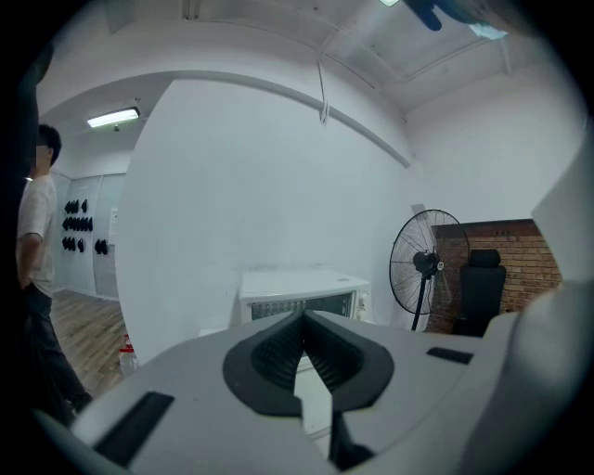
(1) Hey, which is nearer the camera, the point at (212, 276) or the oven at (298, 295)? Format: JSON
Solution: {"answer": "oven at (298, 295)"}
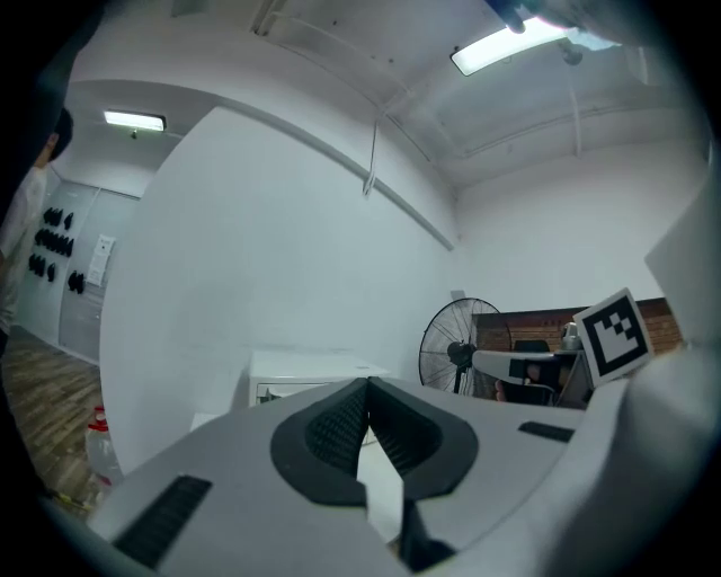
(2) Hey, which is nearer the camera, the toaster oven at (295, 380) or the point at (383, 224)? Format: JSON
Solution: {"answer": "toaster oven at (295, 380)"}
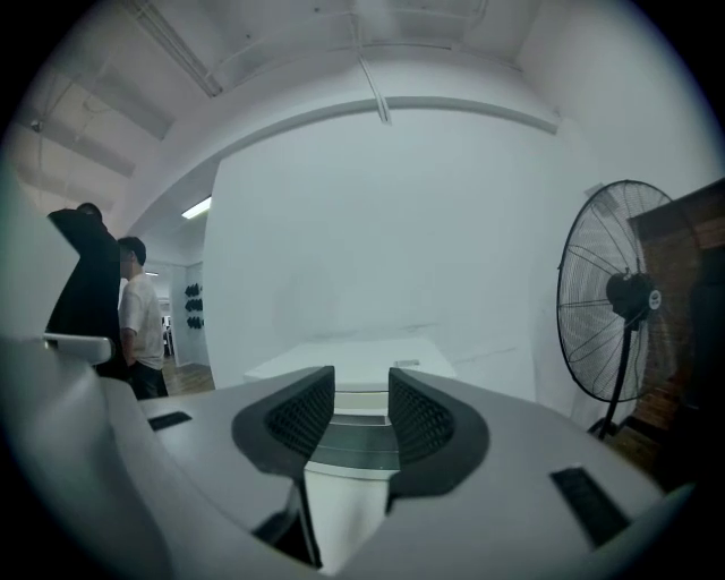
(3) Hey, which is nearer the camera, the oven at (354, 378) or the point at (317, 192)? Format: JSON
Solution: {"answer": "oven at (354, 378)"}
